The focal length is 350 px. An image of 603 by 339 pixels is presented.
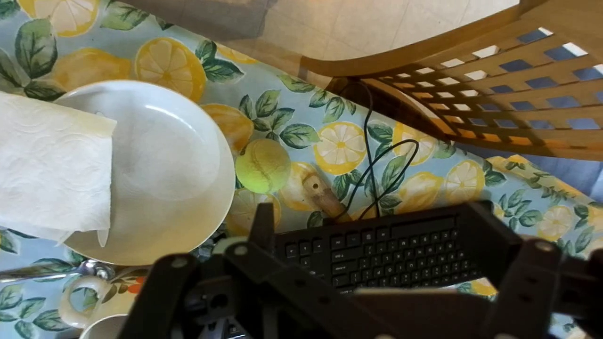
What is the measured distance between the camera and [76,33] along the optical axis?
14.15 inches

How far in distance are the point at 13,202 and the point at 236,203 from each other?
0.226 m

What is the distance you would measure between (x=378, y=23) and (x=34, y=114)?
1114mm

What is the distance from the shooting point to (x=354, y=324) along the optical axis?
0.240ft

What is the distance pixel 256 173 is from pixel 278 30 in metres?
0.804

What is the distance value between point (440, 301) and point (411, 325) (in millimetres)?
15

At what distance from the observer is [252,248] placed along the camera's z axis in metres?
0.114

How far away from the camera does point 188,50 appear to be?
394mm

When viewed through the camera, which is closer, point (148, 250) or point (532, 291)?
point (532, 291)

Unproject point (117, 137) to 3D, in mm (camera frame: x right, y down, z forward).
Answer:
(-210, -39, 391)

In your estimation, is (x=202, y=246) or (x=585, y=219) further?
(x=585, y=219)

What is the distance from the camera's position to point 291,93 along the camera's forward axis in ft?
1.448

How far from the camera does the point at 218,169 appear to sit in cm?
42.5

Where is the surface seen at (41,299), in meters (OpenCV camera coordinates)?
(-0.318, 0.156, 0.421)

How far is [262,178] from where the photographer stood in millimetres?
457

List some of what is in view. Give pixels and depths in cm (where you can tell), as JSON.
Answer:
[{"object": "white plate", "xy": [165, 179], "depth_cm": 42.0}, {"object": "keyboard", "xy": [401, 256], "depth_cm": 51.8}, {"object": "wooden handle", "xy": [325, 195], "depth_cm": 48.5}, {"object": "chair", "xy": [471, 80]}, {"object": "shift key", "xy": [346, 254], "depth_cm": 48.8}, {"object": "tennis ball", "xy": [263, 165], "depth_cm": 45.3}]

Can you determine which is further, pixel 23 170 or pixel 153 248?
pixel 153 248

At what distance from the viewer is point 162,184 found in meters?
0.421
